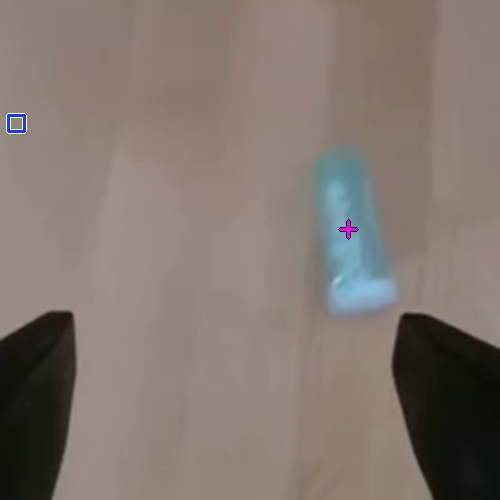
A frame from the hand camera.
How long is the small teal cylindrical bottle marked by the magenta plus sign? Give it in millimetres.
73

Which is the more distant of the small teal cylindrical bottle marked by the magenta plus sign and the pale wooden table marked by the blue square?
pale wooden table

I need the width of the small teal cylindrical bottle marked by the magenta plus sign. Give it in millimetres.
24

